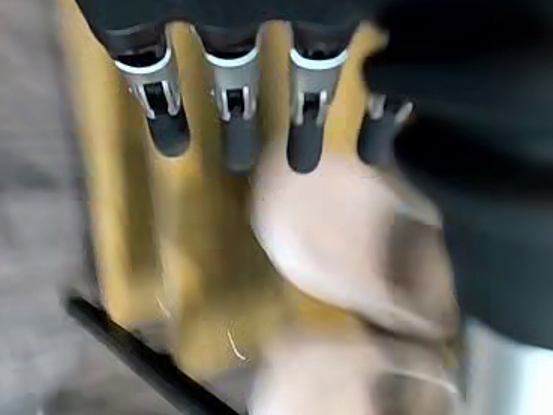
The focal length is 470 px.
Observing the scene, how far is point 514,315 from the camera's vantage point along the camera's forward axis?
0.127m

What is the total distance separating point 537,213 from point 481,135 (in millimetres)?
21

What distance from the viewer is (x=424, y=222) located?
0.364m

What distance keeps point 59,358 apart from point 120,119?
0.364m

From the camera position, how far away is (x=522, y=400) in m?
0.143

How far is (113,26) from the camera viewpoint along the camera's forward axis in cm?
7.9

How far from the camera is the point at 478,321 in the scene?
13.9 cm

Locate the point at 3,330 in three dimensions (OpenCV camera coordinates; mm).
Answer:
(-363, 166, 650)

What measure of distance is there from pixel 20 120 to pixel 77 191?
113 mm

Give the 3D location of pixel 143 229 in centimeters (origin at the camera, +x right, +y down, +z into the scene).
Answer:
(-17.8, 3.2, 64.6)

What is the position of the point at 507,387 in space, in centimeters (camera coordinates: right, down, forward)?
(7.5, 5.8, 14.4)

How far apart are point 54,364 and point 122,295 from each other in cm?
16.9

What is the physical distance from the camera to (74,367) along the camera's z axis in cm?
71.5

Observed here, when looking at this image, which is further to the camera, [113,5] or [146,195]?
[146,195]

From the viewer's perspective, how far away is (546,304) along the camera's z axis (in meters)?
0.118

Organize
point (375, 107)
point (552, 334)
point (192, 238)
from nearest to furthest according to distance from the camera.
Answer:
1. point (552, 334)
2. point (375, 107)
3. point (192, 238)

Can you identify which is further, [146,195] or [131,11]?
[146,195]

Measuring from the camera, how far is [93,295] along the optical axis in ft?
2.341

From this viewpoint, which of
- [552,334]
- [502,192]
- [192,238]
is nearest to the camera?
[502,192]

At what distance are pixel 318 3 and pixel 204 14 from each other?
0.021m

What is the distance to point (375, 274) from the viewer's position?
355mm

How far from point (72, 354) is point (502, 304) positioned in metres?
0.715

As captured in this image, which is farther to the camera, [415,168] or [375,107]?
[375,107]
